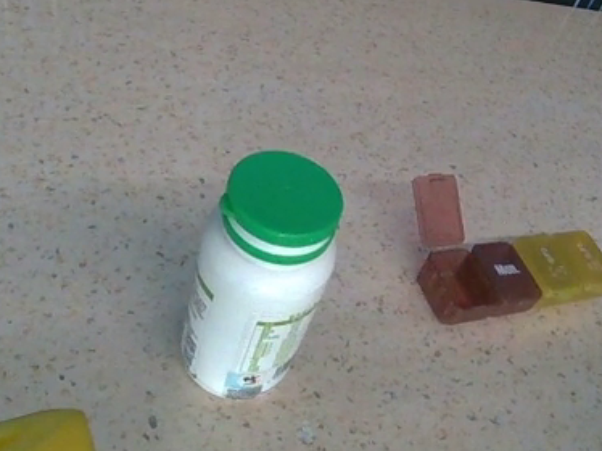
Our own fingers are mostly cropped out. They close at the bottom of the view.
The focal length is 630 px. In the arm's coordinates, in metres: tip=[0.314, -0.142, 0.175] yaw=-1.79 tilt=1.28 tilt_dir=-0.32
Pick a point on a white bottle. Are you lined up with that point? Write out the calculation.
White bottle: at (268, 300)
Spot straight below the gripper: below the image
Error right in the image ≈ -0.002 m
Error up in the image ≈ 0.091 m
Image right, in the arm's axes = (cos(yaw), sin(yaw)) = (cos(-1.79), sin(-1.79)) = (-0.217, -0.976)
Image up, in the arm's axes = (-sin(yaw), cos(yaw)) = (0.976, -0.217)
Move = error right × image right + error up × image up = -0.002 × (-0.217, -0.976) + 0.091 × (0.976, -0.217) = (0.089, -0.018) m
Goal = tip + move = (0.314, -0.142) + (0.089, -0.018) = (0.403, -0.160) m
Distance to move = √(0.089² + (-0.018)²) = 0.091 m
Lined up (within 0.02 m)? 0.091 ≥ 0.02, so no
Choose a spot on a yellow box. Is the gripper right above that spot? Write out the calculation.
Yellow box: at (569, 268)
Spot straight below the gripper: below the image
Error right in the image ≈ 0.171 m
Error up in the image ≈ 0.190 m
Image right, in the arm's axes = (cos(yaw), sin(yaw)) = (cos(-1.79), sin(-1.79)) = (-0.217, -0.976)
Image up, in the arm's axes = (-sin(yaw), cos(yaw)) = (0.976, -0.217)
Move = error right × image right + error up × image up = 0.171 × (-0.217, -0.976) + 0.190 × (0.976, -0.217) = (0.148, -0.208) m
Goal = tip + move = (0.314, -0.142) + (0.148, -0.208) = (0.462, -0.350) m
Distance to move = √(0.148² + (-0.208)²) = 0.255 m
Lined up (within 0.02 m)? 0.255 ≥ 0.02, so no
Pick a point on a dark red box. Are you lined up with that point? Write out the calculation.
Dark red box: at (477, 284)
Spot straight below the gripper: below the image
Error right in the image ≈ 0.113 m
Error up in the image ≈ 0.168 m
Image right, in the arm's axes = (cos(yaw), sin(yaw)) = (cos(-1.79), sin(-1.79)) = (-0.217, -0.976)
Image up, in the arm's axes = (-sin(yaw), cos(yaw)) = (0.976, -0.217)
Move = error right × image right + error up × image up = 0.113 × (-0.217, -0.976) + 0.168 × (0.976, -0.217) = (0.139, -0.147) m
Goal = tip + move = (0.314, -0.142) + (0.139, -0.147) = (0.453, -0.289) m
Distance to move = √(0.139² + (-0.147)²) = 0.202 m
Lined up (within 0.02 m)? 0.202 ≥ 0.02, so no
